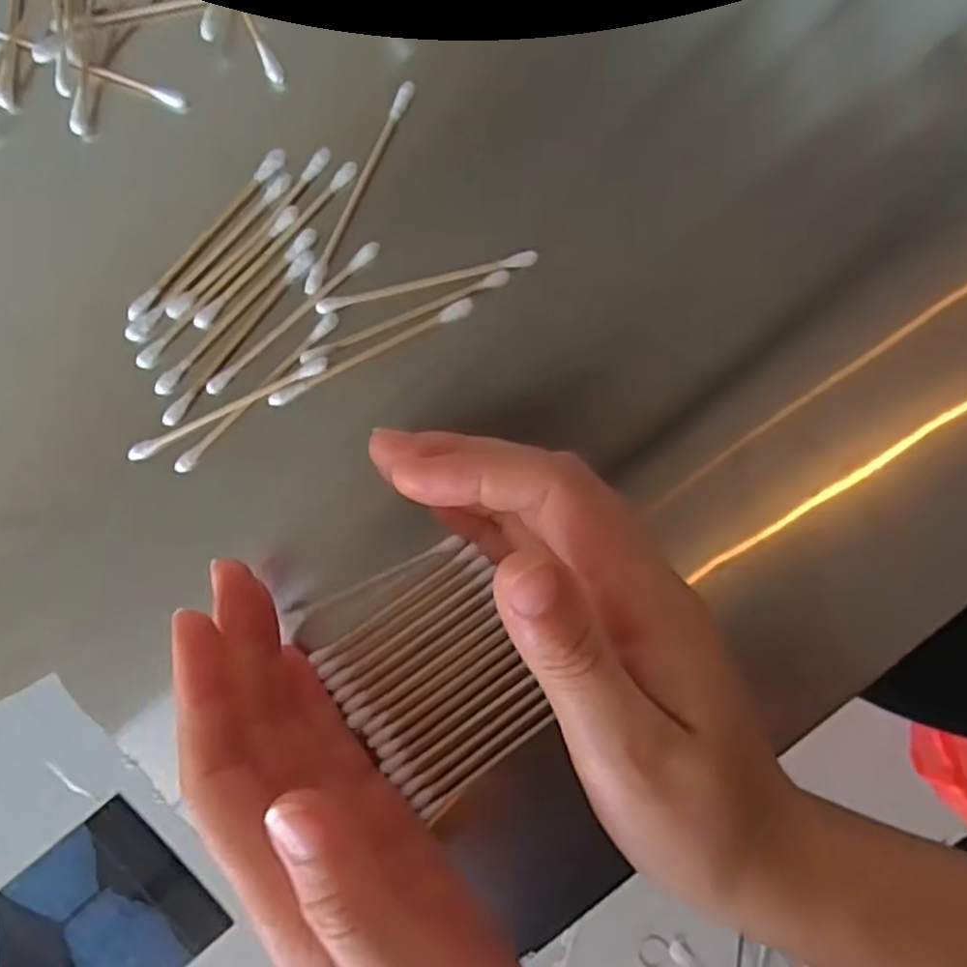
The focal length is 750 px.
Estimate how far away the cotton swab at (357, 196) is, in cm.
24.3
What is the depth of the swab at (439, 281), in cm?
24.6
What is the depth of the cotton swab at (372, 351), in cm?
24.4
